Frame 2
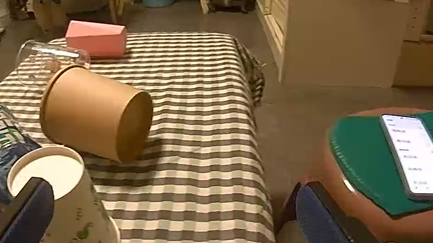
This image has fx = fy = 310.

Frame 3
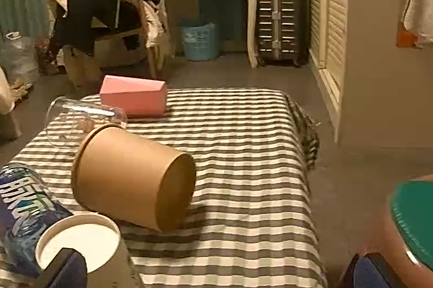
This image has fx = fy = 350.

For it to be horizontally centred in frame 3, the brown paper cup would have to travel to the right.
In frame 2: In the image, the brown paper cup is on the left.
